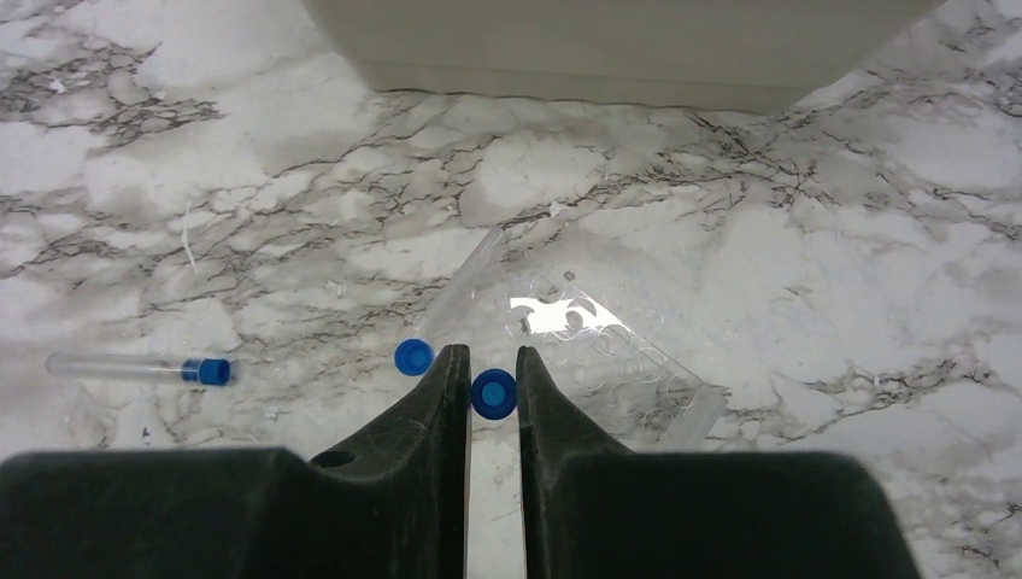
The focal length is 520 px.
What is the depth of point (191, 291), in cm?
26.7
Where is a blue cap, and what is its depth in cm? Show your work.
Pixel: (413, 355)
Edge pixels: (399, 371), (427, 343)
Size in the image = √((427 − 399)² + (371 − 343)²) = 40 px
Actual size ≈ 1.3 cm
Distance = focal length × actual size ÷ size in the image = 520 × 1.3 ÷ 40 = 16.9 cm
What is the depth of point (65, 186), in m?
0.27
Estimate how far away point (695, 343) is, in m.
0.27
